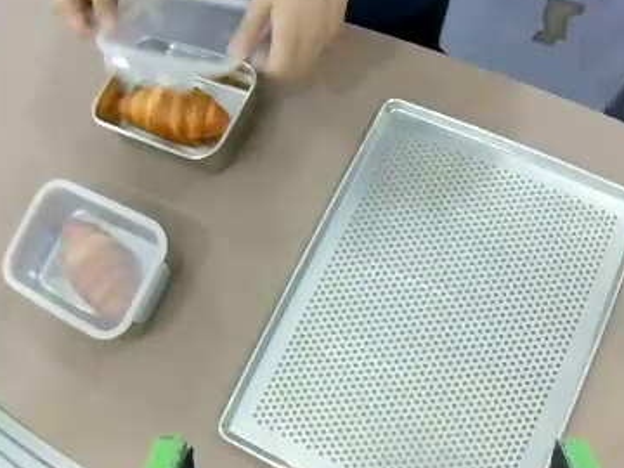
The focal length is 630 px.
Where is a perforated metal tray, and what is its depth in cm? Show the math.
Location: (411, 382)
Edge pixels: (301, 258), (577, 389)
Span in the image = sqrt((577 - 301)^2 + (389 - 258)^2) = 306 px
True span ≈ 30.8 cm
Depth = focal length * true span / span in the image = 630 * 30.8 / 306 = 63.4 cm
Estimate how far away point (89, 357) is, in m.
0.650
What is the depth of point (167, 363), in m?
0.638
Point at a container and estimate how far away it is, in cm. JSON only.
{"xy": [33, 273], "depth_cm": 66.2}
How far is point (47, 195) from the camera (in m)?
0.646
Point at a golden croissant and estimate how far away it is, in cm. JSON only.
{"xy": [181, 117], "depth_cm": 66.9}
